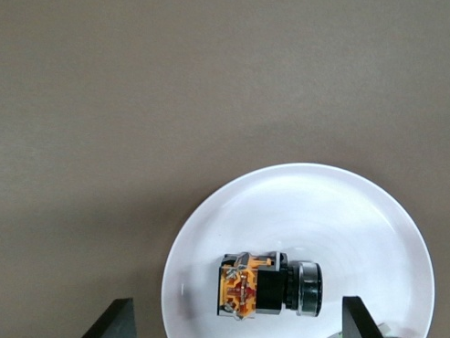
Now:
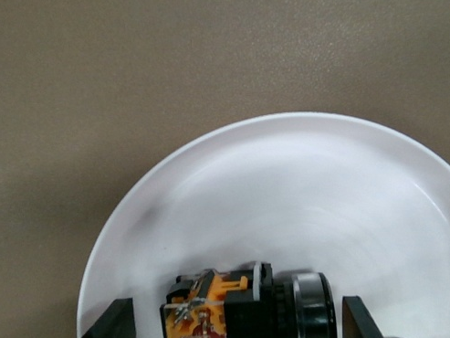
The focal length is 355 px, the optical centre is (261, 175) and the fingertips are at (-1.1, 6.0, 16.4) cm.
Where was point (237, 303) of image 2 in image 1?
[266, 271]
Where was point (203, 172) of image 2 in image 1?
[249, 191]
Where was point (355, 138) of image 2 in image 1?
[349, 183]
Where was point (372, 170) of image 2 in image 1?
[357, 204]
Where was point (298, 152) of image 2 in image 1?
[311, 186]
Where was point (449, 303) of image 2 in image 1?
[396, 297]
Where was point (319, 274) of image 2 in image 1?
[315, 264]
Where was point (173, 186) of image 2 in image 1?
[230, 198]
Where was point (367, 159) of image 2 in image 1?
[355, 197]
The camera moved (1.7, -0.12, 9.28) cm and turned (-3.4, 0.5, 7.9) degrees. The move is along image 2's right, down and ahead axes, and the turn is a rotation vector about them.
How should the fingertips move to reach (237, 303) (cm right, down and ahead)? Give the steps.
Match in image 1: (266, 271)
Lens distortion: small
Without the rotation = (266, 271) rotated by (3.4, -0.5, -7.9) degrees = (274, 247)
Disparity in y = 247 - 303 = -56 px
Pixels from centre = 247 - 175 = 72 px
Depth = (focal length · move down - pixels from centre · move ahead) / disparity = (355 · (-0.12) - 72 · 9.28) / (-56) = (-42.6 - 668.16) / (-56) = -710.76 / (-56) = 12.7 cm
Right of the camera = (x - centre x) · depth / focal length = (237 - 261) · 12.7 / 355 = -0.9 cm
Down from the camera = (y - centre y) · depth / focal length = (303 - 175) · 12.7 / 355 = 4.6 cm
Offset = (right, down, depth) - fingertips = (-0.9, 4.6, 12.7) - (-1.1, 6.0, 16.4) = (0.2, -1.4, -3.7) cm
Would the fingertips close on that exact spot? maybe
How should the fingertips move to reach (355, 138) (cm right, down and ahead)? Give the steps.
Match in image 1: (349, 183)
Lens distortion: small, but the shift is too small to rely on once the turn is undone
Depth by eye ≈ 14.5 cm
Right of the camera = (x - centre x) · depth / focal length = (355 - 261) · 14.5 / 355 = 3.8 cm
Down from the camera = (y - centre y) · depth / focal length = (138 - 175) · 14.5 / 355 = -1.5 cm
Offset = (right, down, depth) - fingertips = (3.8, -1.5, 14.5) - (-1.1, 6.0, 16.4) = (4.9, -7.5, -1.9) cm
Would the fingertips close on that exact spot? no
